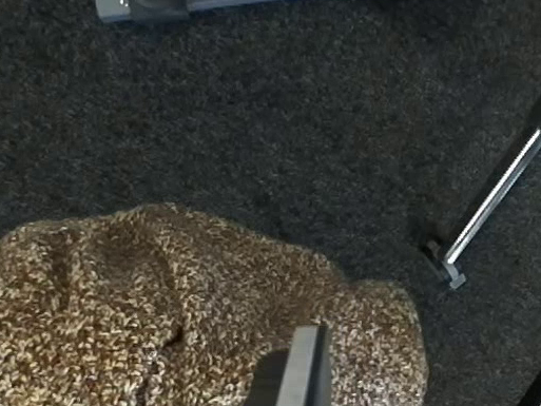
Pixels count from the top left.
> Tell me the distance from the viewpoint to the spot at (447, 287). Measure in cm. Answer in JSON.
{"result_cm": 121.1}
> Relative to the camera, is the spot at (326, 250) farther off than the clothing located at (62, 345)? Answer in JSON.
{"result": true}
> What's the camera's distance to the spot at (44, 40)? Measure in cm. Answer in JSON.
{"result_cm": 115.6}
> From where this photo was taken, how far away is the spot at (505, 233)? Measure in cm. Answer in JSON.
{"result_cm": 120.7}
